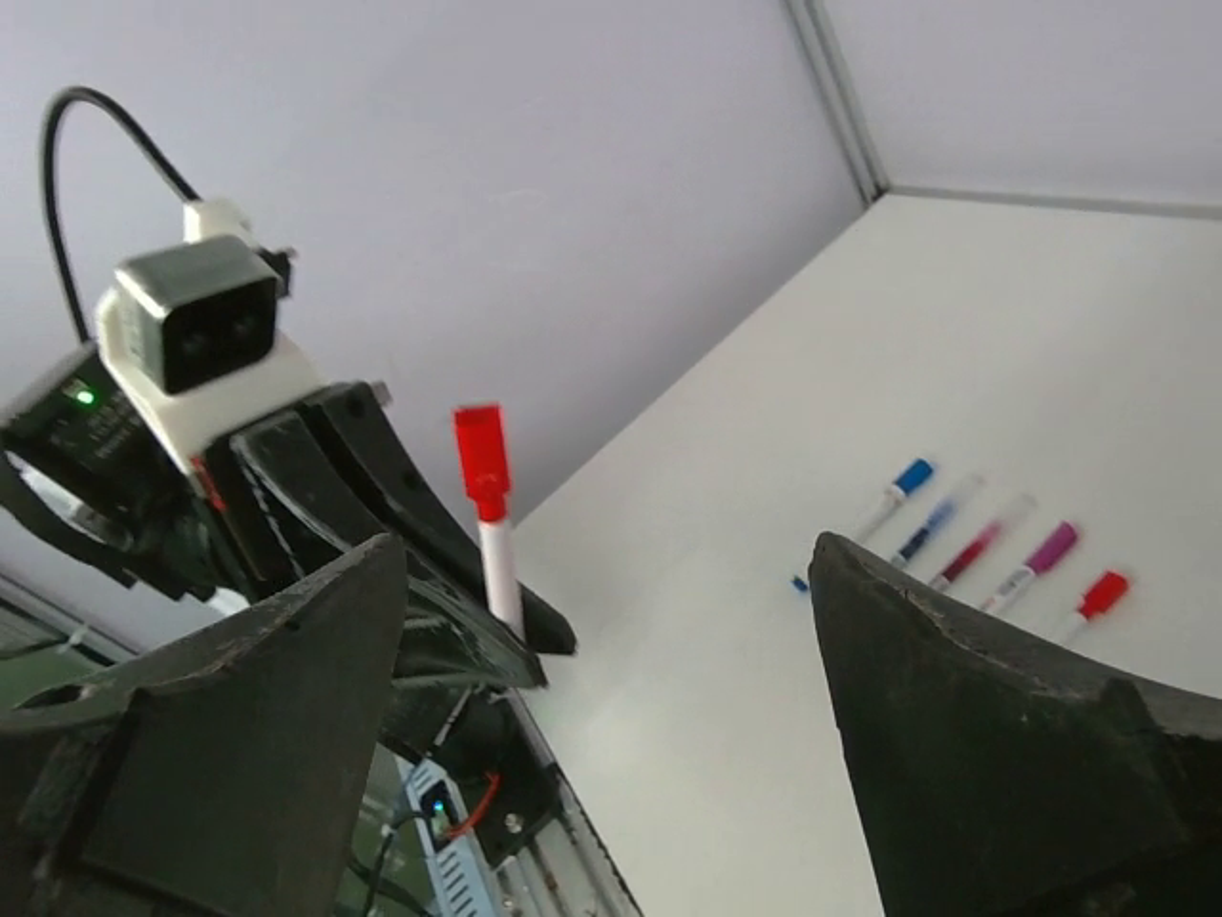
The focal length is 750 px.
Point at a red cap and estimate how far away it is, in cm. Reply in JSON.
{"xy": [478, 425], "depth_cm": 19.8}
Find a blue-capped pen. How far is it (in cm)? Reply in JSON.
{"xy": [969, 486], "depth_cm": 56.4}
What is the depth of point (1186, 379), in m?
0.528
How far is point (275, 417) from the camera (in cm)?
26.1
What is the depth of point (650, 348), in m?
0.925
